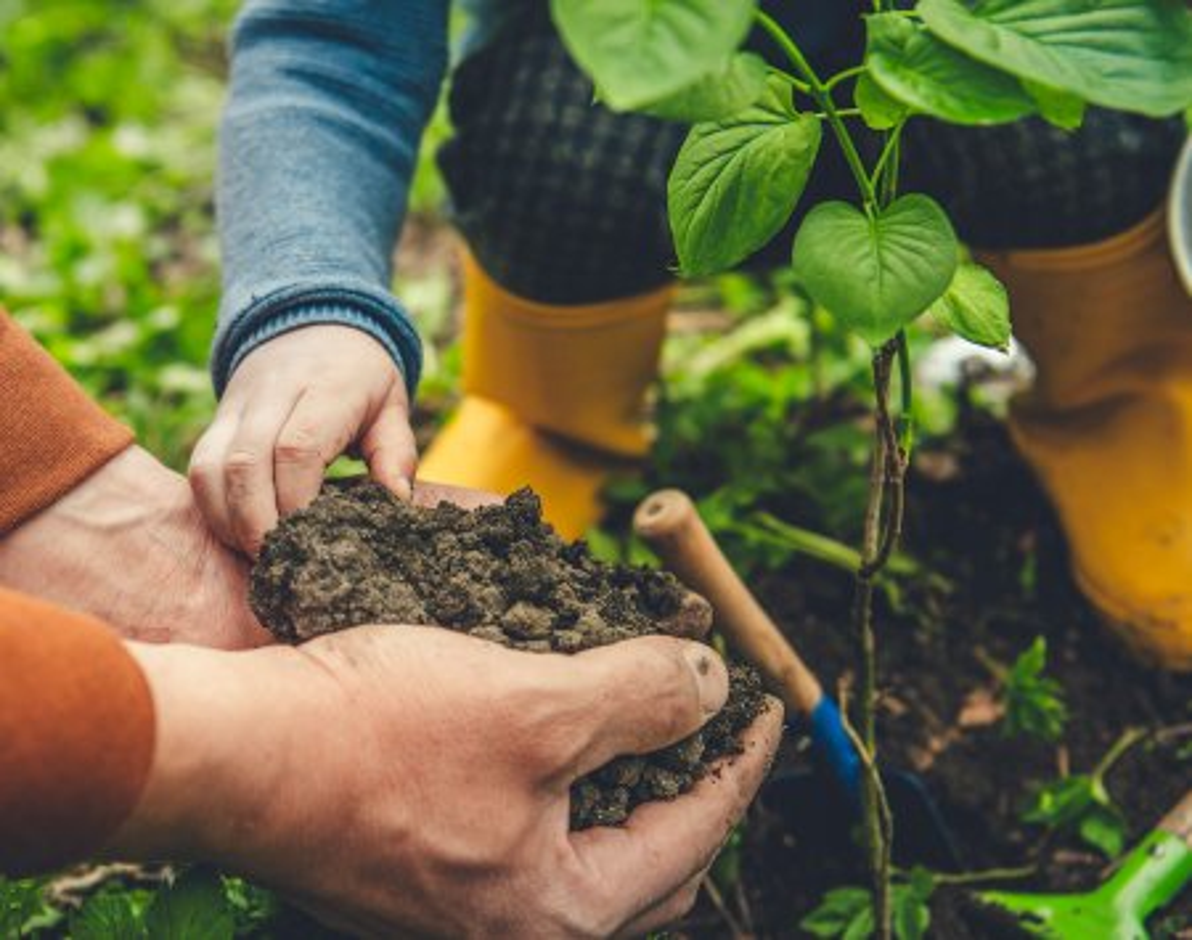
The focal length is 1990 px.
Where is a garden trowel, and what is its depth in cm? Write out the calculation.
Pixel: (798, 695)
Opposite edges: (650, 496), (936, 869)
Apparent size = √((936 − 650)² + (869 − 496)²) = 470 px
Real size ≈ 19.7 cm
Depth = focal length × real size ÷ apparent size = 1990 × 19.7 ÷ 470 = 83.4 cm
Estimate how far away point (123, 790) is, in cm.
62.8
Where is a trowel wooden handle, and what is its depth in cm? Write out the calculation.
Pixel: (724, 594)
Opposite edges: (650, 496), (811, 708)
Apparent size = √((811 − 650)² + (708 − 496)²) = 266 px
Real size ≈ 10.7 cm
Depth = focal length × real size ÷ apparent size = 1990 × 10.7 ÷ 266 = 80.0 cm
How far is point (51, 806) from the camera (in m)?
0.623
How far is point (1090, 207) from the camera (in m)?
0.923
